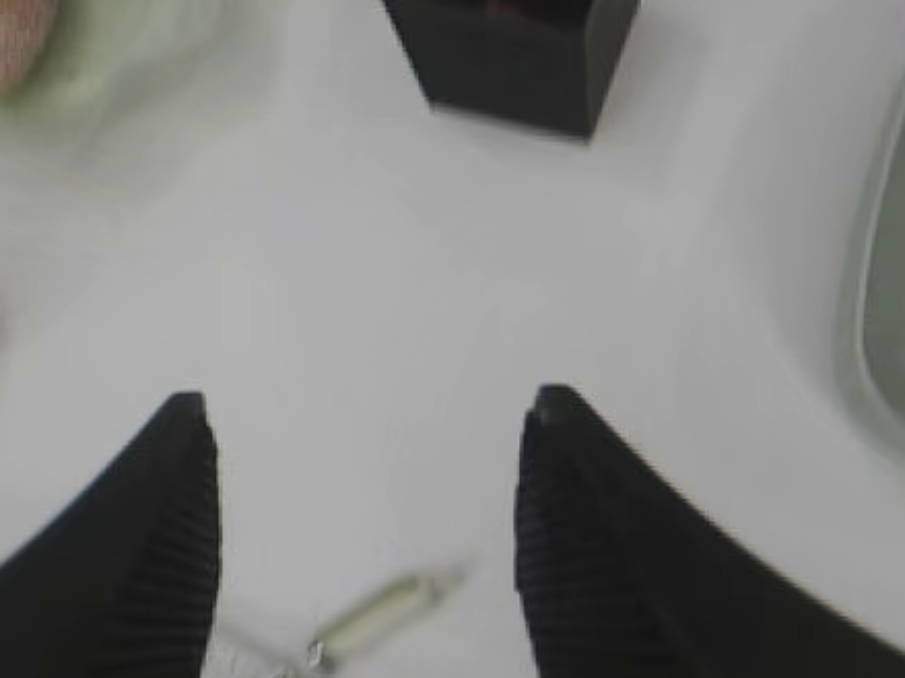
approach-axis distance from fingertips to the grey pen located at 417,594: 178 millimeters
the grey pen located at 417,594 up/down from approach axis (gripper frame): Down: 209 millimeters
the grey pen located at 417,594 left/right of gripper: Right
